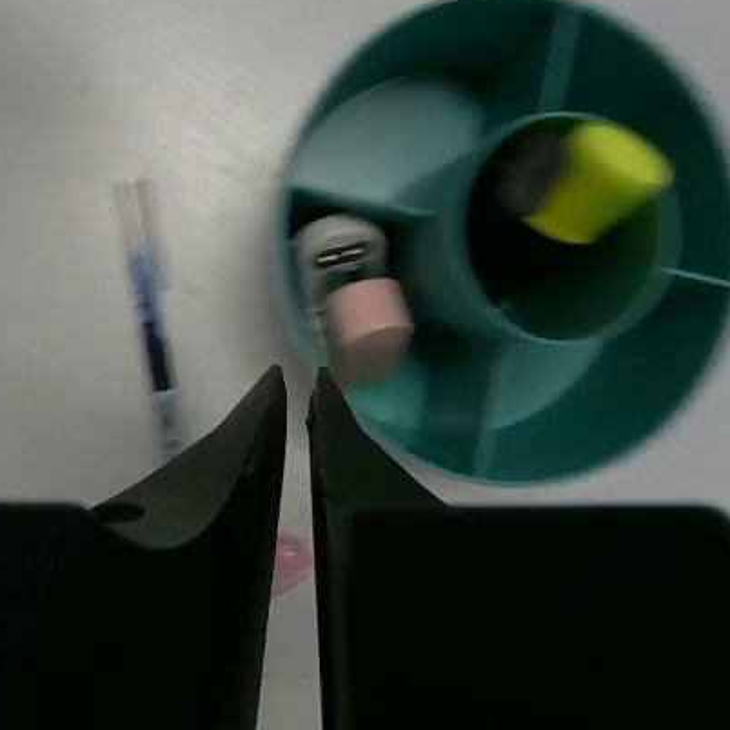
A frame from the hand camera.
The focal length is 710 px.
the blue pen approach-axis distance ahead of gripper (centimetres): 11.0
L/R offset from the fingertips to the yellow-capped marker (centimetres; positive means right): 7.9
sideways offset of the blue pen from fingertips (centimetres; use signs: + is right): -6.8
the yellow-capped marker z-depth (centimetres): 18.0
